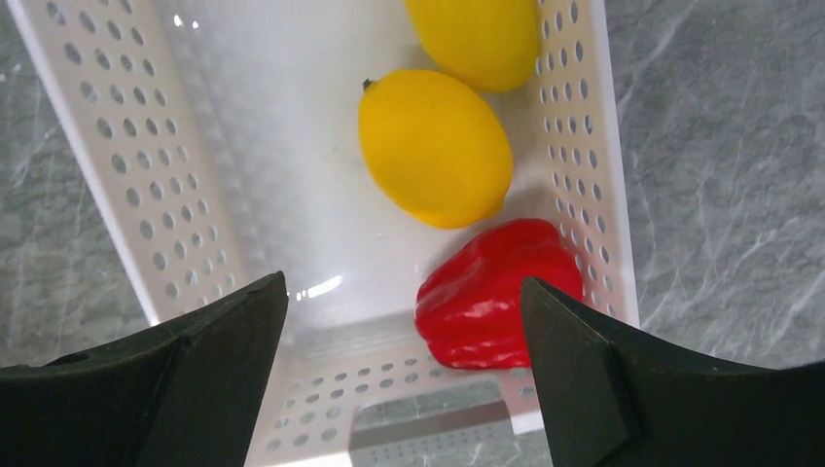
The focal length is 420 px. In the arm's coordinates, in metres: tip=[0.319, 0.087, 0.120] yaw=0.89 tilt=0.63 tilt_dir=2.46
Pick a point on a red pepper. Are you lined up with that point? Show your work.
Red pepper: pixel (468, 306)
Spot straight below the gripper: (412, 220)
Gap right in the picture ≈ 0.029 m
Gap up in the picture ≈ -0.033 m
Picture right, in the arm's axes = (cos(yaw), sin(yaw)) = (cos(0.89), sin(0.89)) = (0.629, 0.777)
Picture up, in the arm's axes = (-sin(yaw), cos(yaw)) = (-0.777, 0.629)
Move = gap right × picture right + gap up × picture up = 0.029 × (0.629, 0.777) + (-0.033) × (-0.777, 0.629) = (0.044, 0.002) m
Goal = tip + move = (0.319, 0.087) + (0.044, 0.002) = (0.363, 0.089) m
Length of the move = √(0.044² + 0.002²) = 0.044 m
Lined up (within 0.02 m)? 0.044 ≥ 0.02, so no
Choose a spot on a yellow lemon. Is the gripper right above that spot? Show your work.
Yellow lemon: pixel (431, 131)
Spot straight below the gripper: (412, 220)
Gap right in the picture ≈ 0.011 m
Gap up in the picture ≈ 0.051 m
Picture right, in the arm's axes = (cos(yaw), sin(yaw)) = (cos(0.89), sin(0.89)) = (0.629, 0.777)
Picture up, in the arm's axes = (-sin(yaw), cos(yaw)) = (-0.777, 0.629)
Move = gap right × picture right + gap up × picture up = 0.011 × (0.629, 0.777) + 0.051 × (-0.777, 0.629) = (-0.033, 0.041) m
Goal = tip + move = (0.319, 0.087) + (-0.033, 0.041) = (0.286, 0.128) m
Length of the move = √((-0.033)² + 0.041²) = 0.053 m
Lined up (within 0.02 m)? 0.053 ≥ 0.02, so no
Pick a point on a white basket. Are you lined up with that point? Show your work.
White basket: pixel (184, 77)
Spot straight below the gripper: (412, 220)
Gap right in the picture ≈ -0.126 m
Gap up in the picture ≈ 0.082 m
Picture right, in the arm's axes = (cos(yaw), sin(yaw)) = (cos(0.89), sin(0.89)) = (0.629, 0.777)
Picture up, in the arm's axes = (-sin(yaw), cos(yaw)) = (-0.777, 0.629)
Move = gap right × picture right + gap up × picture up = -0.126 × (0.629, 0.777) + 0.082 × (-0.777, 0.629) = (-0.143, -0.046) m
Goal = tip + move = (0.319, 0.087) + (-0.143, -0.046) = (0.176, 0.041) m
Length of the move = √((-0.143)² + (-0.046)²) = 0.150 m
Lined up (within 0.02 m)? 0.150 ≥ 0.02, so no
